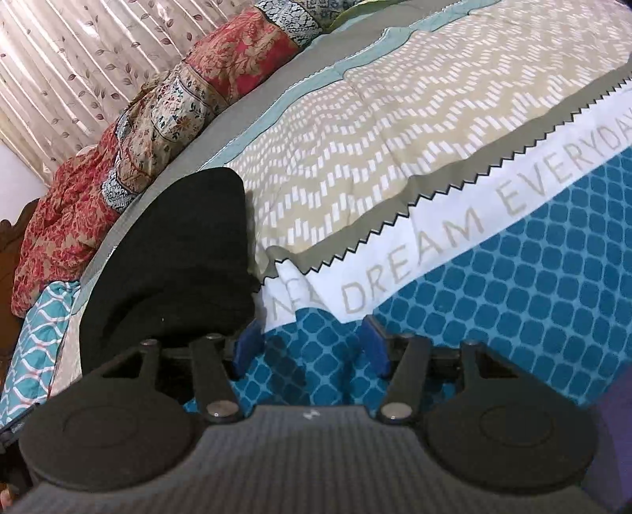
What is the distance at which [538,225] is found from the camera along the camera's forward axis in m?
0.106

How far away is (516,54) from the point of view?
0.556 feet

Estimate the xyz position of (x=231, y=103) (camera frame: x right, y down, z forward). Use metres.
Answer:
(-0.190, -0.366, 0.637)

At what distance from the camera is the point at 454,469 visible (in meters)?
0.036

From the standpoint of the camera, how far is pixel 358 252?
0.167 meters

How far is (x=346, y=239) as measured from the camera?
17.9 cm

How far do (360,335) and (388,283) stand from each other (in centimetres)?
3.0

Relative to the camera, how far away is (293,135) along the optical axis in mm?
315

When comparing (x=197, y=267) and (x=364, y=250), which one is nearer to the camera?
(x=364, y=250)

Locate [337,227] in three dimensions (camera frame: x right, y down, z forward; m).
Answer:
(0.019, -0.016, 0.188)

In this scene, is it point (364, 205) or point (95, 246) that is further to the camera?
point (95, 246)

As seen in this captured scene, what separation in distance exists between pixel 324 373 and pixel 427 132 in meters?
0.170

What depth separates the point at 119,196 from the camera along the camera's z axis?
2.210ft

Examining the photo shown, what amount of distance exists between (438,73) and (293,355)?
0.270 meters

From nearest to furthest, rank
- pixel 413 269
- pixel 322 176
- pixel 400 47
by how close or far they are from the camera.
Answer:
pixel 413 269, pixel 322 176, pixel 400 47

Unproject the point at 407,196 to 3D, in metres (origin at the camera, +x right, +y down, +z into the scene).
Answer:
(0.057, -0.033, 0.162)

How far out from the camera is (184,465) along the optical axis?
0.124 feet

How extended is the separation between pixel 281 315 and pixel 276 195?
136mm

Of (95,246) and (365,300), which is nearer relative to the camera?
(365,300)

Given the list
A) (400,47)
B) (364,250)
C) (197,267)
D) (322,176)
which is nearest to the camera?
(364,250)

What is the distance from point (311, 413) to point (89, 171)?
4.151ft

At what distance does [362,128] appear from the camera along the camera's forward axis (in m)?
0.239

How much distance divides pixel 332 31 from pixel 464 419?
785 millimetres
